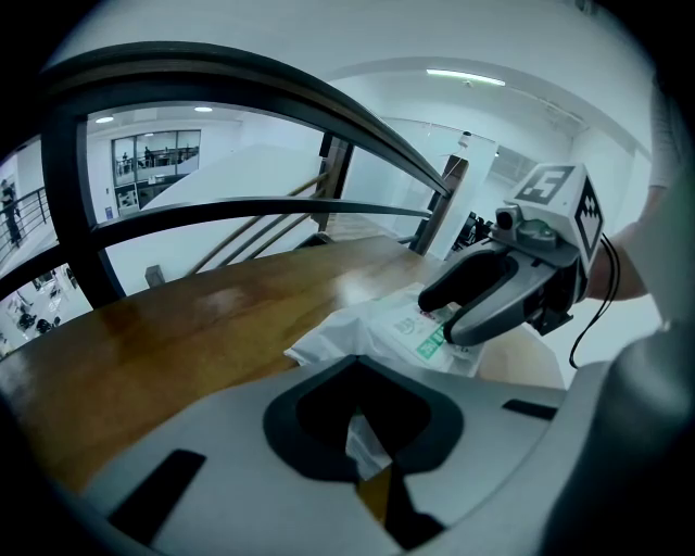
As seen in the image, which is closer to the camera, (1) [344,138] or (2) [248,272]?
(2) [248,272]

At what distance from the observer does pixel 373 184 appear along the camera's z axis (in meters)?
3.349

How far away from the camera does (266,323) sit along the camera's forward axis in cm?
14.0

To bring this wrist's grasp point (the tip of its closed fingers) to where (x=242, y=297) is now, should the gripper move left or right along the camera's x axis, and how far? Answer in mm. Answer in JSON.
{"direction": "left", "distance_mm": 121}

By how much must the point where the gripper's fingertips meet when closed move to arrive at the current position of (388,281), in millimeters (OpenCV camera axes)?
(55, -42, 156)

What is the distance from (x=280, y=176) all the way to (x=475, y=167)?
120.69 inches

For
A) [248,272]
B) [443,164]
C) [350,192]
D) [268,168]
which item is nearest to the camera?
[248,272]

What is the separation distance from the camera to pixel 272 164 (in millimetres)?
1389

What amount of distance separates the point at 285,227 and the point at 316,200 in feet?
5.711

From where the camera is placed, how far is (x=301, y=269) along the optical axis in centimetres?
22.1

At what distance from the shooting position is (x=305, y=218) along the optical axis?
2.058m

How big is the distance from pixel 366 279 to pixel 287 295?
0.408 ft

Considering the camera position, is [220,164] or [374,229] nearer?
[220,164]

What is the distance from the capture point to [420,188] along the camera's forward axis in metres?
2.851

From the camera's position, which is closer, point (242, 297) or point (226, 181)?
point (242, 297)

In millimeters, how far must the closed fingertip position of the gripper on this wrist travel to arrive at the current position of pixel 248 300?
125

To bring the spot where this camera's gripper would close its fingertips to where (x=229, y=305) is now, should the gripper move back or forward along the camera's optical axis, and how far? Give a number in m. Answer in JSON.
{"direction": "forward", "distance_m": 0.030}

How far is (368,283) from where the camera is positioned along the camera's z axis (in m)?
0.244

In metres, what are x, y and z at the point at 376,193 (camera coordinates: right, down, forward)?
(0.573, -1.793, 3.381)

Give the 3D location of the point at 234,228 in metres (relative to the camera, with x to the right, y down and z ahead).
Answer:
(-1.199, -0.476, 1.448)

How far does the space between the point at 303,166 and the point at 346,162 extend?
2.126 metres

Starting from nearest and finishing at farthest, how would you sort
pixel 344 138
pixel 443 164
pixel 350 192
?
pixel 344 138 → pixel 443 164 → pixel 350 192

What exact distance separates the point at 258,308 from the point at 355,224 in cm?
324.8

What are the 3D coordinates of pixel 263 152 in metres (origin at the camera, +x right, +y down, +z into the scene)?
(-0.849, -1.195, 1.266)

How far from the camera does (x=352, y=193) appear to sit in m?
3.738

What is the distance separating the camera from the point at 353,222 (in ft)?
10.770

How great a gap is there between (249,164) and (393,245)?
5.431 ft
